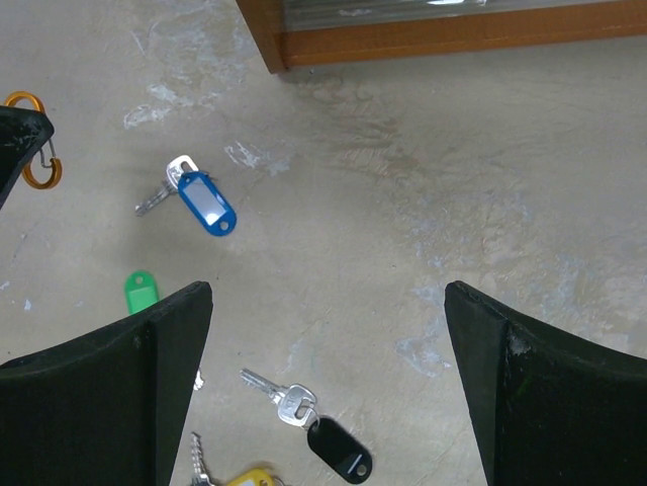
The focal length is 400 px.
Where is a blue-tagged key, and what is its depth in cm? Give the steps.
Position in the image: (200, 194)
Edge pixels: (185, 173), (229, 233)
Apparent span = sqrt((229 - 185)**2 + (233 - 173)**2) = 74 px
True span ~ 5.0 cm
Distance = focal length * true span / apparent span = 400 * 5.0 / 74 = 27.0 cm
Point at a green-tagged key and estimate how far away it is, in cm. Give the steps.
Position in the image: (140, 289)
Edge pixels: (126, 294), (156, 287)
Apparent span = sqrt((156 - 126)**2 + (294 - 287)**2) = 31 px
True span ~ 2.2 cm
Distance = focal length * true span / apparent span = 400 * 2.2 / 31 = 28.4 cm
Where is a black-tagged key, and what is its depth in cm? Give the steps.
Position in the image: (331, 442)
Edge pixels: (328, 464), (352, 437)
Apparent span = sqrt((352 - 328)**2 + (464 - 437)**2) = 36 px
True span ~ 2.2 cm
Distance = focal length * true span / apparent span = 400 * 2.2 / 36 = 24.4 cm
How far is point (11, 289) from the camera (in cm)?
27.2
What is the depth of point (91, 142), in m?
0.271
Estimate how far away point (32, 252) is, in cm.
27.2
